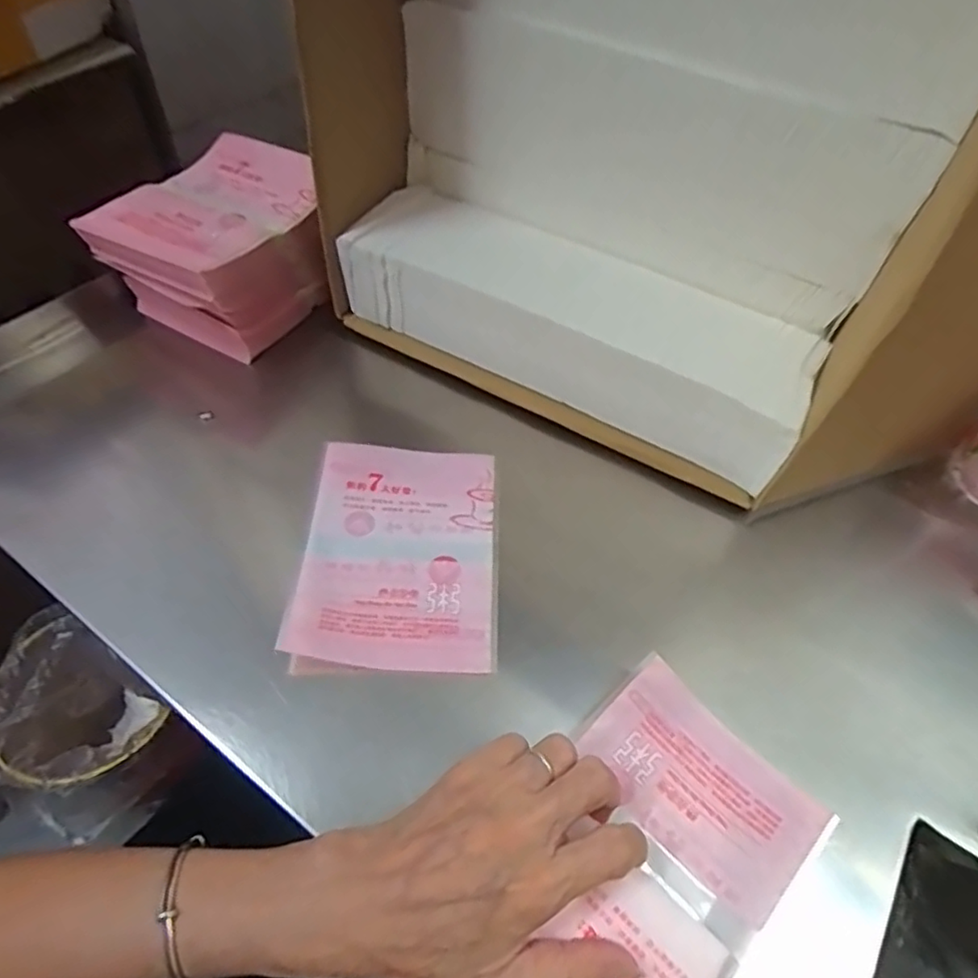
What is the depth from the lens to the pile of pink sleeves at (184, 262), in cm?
53.0
